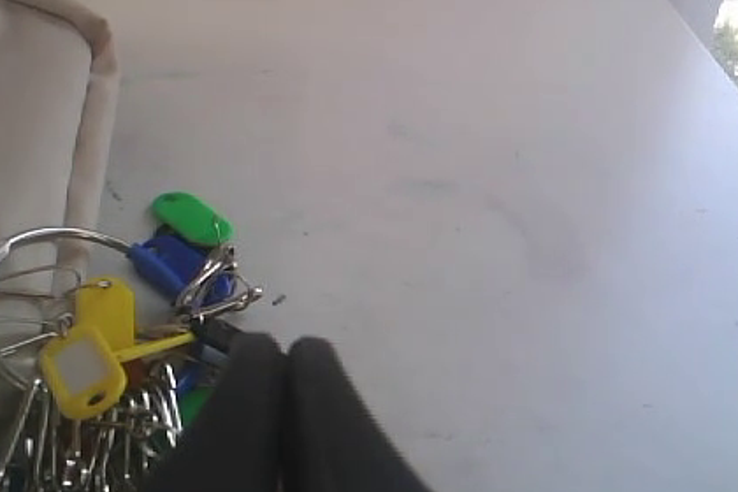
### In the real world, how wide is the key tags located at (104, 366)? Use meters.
0.021 meters

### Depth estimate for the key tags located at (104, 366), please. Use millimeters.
277 millimeters

